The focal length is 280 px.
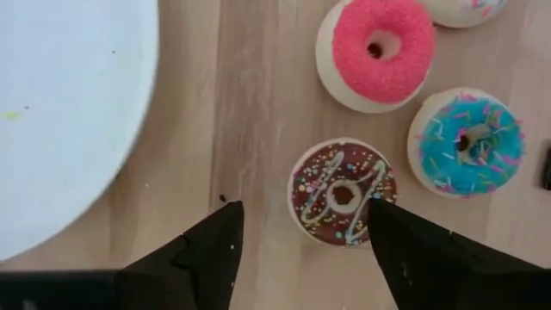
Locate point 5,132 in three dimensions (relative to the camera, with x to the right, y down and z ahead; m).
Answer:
(-0.119, -0.011, 0.121)

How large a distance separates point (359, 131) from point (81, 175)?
0.124m

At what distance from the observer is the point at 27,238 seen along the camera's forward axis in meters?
0.115

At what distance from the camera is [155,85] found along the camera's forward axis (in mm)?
128

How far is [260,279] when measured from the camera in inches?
5.62

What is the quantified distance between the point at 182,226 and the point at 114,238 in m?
0.034

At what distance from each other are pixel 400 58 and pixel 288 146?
0.201 feet

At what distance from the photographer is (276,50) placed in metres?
0.129

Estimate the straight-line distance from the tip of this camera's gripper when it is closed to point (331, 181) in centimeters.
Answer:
2.4

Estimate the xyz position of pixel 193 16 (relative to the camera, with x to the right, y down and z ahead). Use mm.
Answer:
(-38, -64, 126)

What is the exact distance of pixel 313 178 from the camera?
0.415ft

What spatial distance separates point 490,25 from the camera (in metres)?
0.133

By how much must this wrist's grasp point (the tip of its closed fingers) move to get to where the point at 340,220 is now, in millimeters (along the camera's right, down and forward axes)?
(19, 10, 19)

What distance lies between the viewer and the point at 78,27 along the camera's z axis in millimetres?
118

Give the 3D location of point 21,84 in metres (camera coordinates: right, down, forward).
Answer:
(-0.112, -0.032, 0.120)

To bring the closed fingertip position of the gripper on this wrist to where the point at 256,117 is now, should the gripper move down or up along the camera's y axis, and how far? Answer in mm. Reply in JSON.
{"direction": "up", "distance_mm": 38}

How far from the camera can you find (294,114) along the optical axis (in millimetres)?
133

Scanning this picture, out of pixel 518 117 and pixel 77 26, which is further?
pixel 518 117

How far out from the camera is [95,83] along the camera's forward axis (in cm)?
11.8

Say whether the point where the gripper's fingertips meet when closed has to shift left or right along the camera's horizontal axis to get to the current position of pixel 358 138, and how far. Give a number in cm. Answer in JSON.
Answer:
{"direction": "right", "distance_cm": 2.9}

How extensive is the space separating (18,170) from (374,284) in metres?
0.177

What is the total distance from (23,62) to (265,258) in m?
0.141

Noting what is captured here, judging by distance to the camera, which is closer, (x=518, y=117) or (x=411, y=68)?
(x=411, y=68)

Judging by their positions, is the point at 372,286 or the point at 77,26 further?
the point at 372,286

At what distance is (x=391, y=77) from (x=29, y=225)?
0.162 meters
